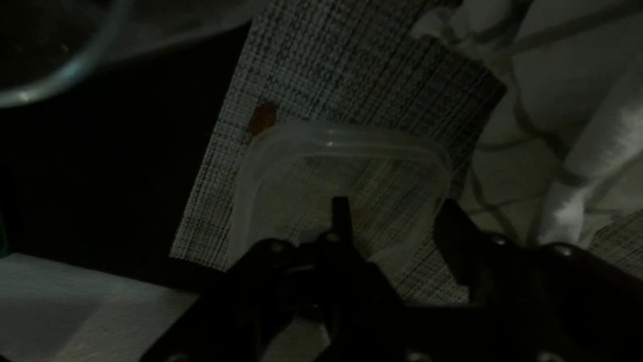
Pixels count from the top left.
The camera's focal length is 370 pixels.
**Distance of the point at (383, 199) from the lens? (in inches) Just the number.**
7.6

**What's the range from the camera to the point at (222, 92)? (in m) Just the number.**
0.163

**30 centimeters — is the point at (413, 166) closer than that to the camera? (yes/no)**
Yes.

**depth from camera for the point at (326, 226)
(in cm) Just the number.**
20.8

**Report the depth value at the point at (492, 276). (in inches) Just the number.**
3.9

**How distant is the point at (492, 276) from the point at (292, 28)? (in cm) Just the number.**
11.3

